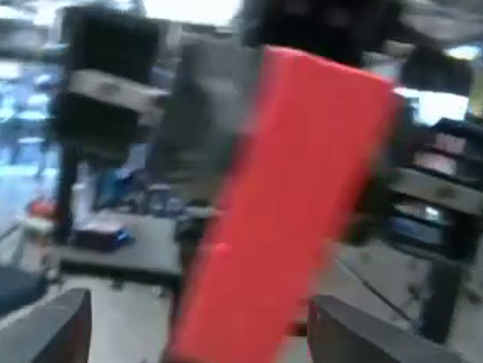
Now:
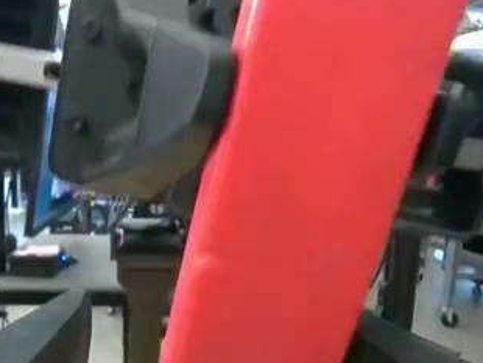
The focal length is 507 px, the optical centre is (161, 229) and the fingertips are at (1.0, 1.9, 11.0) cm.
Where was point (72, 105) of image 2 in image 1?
[167, 127]
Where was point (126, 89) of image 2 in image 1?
[199, 126]
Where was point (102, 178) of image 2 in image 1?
[177, 182]
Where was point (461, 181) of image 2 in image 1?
[465, 221]
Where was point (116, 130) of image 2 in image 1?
[189, 152]
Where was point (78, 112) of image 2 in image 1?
[168, 136]
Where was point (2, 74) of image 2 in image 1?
[118, 99]
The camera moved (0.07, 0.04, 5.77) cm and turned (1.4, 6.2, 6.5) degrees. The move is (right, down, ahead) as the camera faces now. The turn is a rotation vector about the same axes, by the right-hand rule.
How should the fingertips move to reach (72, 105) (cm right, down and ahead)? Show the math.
Same point in image 1: (167, 127)
Lens distortion: small
Without the rotation = (167, 127) rotated by (-1.4, -6.2, -6.5) degrees = (101, 142)
Shift in y = 142 - 105 = 37 px
Pixels from centre = 142 - 229 = -87 px
Depth = (focal length × move down - pixels from centre × move ahead) / shift = (507 × 0.04 - (-87) × 5.77) / 37 = (20.28 - (-501.99)) / 37 = 522.27 / 37 = 14.1 cm
Right of the camera = (x - centre x) × depth / focal length = (72 - 161) × 14.1 / 507 = -2.5 cm
Down from the camera = (y - centre y) × depth / focal length = (105 - 229) × 14.1 / 507 = -3.4 cm
Offset = (right, down, depth) - fingertips = (-2.5, -3.4, 14.1) - (1.0, 1.9, 11.0) = (-3.5, -5.3, 3.1) cm
Between the fingers? no
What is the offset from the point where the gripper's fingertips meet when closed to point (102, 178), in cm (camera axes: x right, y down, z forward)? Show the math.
Same point in image 1: (177, 182)
Lens distortion: small, but the point shifts too little to triangulate reliably
Depth ≈ 12.8 cm
Right of the camera = (x - centre x) × depth / focal length = (102 - 161) × 12.8 / 507 = -1.5 cm
Down from the camera = (y - centre y) × depth / focal length = (178 - 229) × 12.8 / 507 = -1.3 cm
Offset = (right, down, depth) - fingertips = (-1.5, -1.3, 12.8) - (1.0, 1.9, 11.0) = (-2.5, -3.2, 1.8) cm
Between the fingers? no
